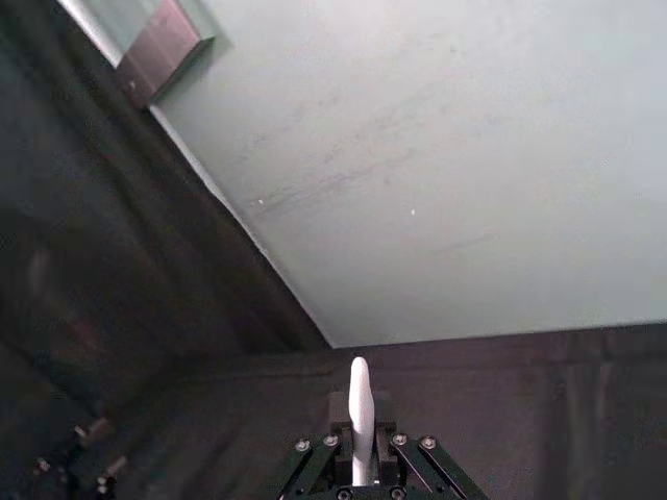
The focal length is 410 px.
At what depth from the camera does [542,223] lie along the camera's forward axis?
655mm

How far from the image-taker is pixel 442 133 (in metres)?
0.643

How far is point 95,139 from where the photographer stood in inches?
33.51

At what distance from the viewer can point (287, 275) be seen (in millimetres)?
1031

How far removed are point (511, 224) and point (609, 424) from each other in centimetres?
43.9

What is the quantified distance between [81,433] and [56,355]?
43.3 cm

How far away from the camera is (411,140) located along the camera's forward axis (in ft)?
2.211

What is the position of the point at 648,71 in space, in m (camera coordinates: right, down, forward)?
(0.378, -0.215, 0.488)

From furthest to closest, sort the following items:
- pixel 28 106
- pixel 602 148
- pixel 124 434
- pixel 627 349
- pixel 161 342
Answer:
pixel 161 342 > pixel 28 106 > pixel 124 434 > pixel 602 148 > pixel 627 349

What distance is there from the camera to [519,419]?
1.083 ft

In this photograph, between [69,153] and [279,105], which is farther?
[69,153]

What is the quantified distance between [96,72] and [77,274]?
41.9cm

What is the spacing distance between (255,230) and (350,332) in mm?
351

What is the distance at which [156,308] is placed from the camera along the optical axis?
3.036 ft

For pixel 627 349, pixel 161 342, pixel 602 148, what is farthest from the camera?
pixel 161 342

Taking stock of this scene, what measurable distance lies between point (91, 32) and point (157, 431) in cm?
78.3

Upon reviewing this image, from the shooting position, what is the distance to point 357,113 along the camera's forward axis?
27.10 inches

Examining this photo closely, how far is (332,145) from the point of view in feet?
2.450

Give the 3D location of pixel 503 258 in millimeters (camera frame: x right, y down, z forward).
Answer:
(302, 14, 724)

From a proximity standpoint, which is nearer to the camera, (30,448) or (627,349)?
(627,349)

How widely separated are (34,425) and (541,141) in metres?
1.020

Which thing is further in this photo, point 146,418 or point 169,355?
point 169,355

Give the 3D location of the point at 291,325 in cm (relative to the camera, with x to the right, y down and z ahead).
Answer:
(-10.4, 18.6, 102.3)
